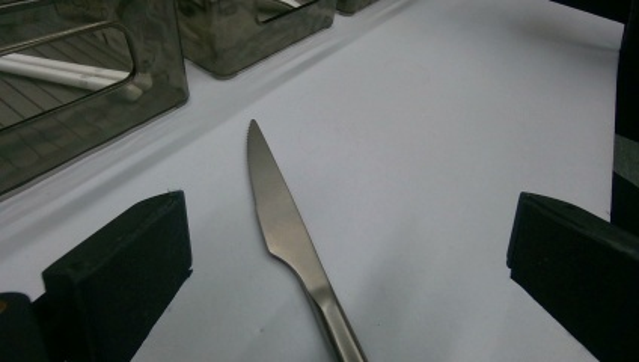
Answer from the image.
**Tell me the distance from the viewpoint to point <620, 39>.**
~40.0 centimeters

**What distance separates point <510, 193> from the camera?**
~20.1 centimeters

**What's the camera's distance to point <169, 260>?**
~7.7 centimeters

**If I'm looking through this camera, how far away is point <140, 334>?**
~6.8 centimeters

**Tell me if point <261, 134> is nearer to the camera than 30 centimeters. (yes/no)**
Yes

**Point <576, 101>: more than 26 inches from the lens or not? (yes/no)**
No

